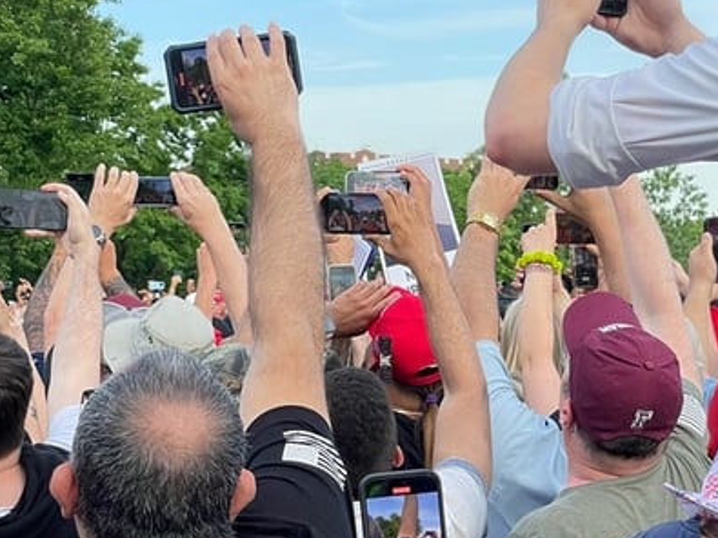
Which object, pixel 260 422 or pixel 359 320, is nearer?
pixel 260 422

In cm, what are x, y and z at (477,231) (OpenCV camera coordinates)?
(40, -13, 497)

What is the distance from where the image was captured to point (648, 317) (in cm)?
485

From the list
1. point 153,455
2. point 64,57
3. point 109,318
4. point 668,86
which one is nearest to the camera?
point 668,86

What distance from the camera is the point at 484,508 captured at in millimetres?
3471

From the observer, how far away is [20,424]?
13.6 feet

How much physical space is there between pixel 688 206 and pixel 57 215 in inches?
1677

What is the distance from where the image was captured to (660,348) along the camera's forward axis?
3.97 meters

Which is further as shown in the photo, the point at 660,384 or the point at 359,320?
the point at 359,320

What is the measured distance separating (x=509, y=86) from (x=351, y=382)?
1.96 m

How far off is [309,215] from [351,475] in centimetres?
114

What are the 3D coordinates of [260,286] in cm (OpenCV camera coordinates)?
(-21, 4, 326)

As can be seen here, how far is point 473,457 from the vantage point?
12.1 feet

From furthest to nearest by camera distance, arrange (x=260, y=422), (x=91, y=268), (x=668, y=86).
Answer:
(x=91, y=268)
(x=260, y=422)
(x=668, y=86)

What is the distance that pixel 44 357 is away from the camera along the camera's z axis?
22.5 feet

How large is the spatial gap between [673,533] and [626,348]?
0.79 meters

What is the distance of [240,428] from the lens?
2779 mm

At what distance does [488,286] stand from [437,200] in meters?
2.58

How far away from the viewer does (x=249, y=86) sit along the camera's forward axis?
11.0 feet

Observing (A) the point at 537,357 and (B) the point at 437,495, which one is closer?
(B) the point at 437,495

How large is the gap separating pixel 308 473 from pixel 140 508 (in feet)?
1.61

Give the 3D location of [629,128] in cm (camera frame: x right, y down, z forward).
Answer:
(42, -22, 225)

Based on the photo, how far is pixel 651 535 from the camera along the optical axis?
3.22 meters
